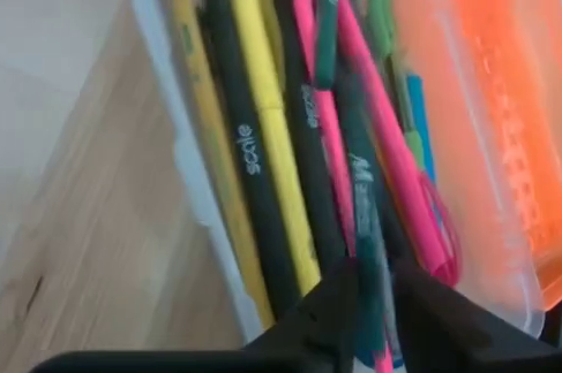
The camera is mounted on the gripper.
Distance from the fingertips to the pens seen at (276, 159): 6 cm.
